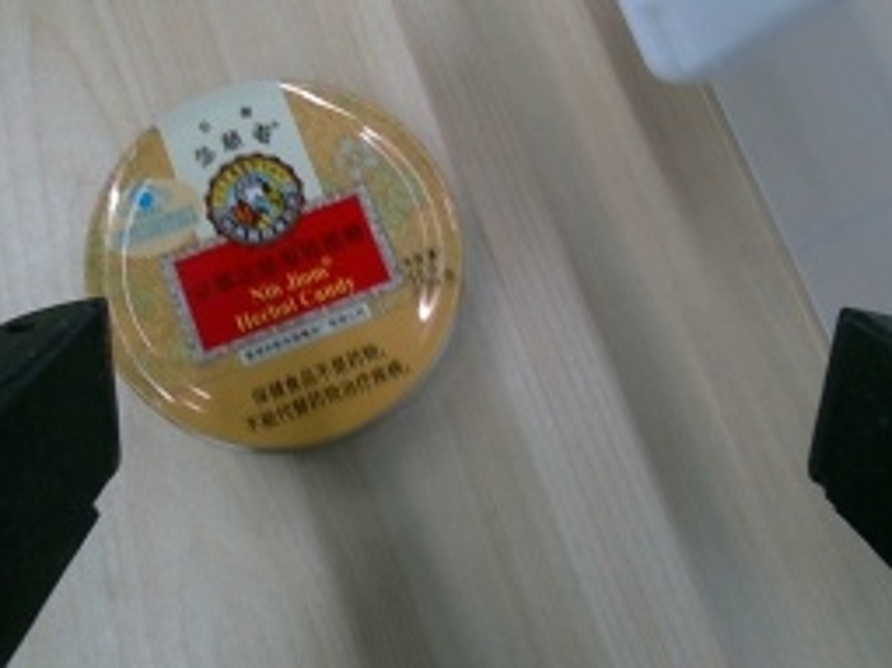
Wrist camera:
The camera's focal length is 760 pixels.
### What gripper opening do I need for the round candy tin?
6.8 cm

